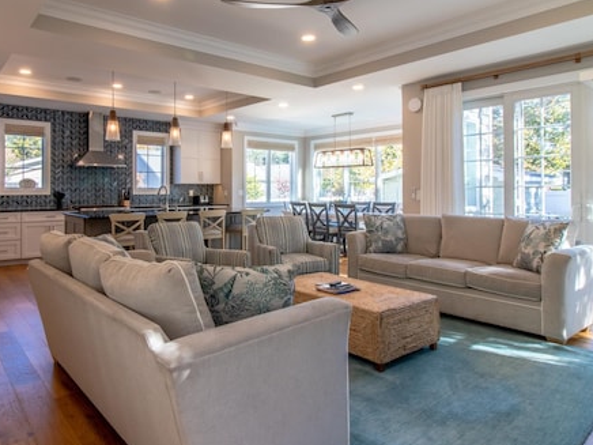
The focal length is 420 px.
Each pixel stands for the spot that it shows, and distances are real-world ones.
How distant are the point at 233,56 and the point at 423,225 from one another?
9.73ft

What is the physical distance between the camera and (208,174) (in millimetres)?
8698

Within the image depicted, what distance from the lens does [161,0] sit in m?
3.59

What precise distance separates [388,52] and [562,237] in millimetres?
2680

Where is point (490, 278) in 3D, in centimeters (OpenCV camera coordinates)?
(165, 47, 389)

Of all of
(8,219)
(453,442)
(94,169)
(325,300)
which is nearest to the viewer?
(325,300)

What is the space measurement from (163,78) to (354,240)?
3.09m

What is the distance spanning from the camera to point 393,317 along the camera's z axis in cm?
293

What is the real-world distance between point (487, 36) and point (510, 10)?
283 mm

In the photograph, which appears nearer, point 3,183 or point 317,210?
point 3,183

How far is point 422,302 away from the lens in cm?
316

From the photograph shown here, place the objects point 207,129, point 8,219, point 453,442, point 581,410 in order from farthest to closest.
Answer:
point 207,129, point 8,219, point 581,410, point 453,442

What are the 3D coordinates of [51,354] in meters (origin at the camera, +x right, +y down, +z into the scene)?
(-1.80, 0.97, 2.92)

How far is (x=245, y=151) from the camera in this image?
9007 mm

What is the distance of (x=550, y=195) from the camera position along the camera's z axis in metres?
5.01

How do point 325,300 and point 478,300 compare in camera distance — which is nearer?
point 325,300

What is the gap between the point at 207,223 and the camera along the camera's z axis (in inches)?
229

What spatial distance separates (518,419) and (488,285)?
1.65 metres

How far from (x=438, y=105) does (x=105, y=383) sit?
503cm

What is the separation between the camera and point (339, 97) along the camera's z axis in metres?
6.49

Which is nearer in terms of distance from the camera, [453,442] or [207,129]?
[453,442]

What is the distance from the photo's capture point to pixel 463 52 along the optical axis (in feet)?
15.0

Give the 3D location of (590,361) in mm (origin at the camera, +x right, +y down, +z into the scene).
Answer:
(2019, 954, 3246)
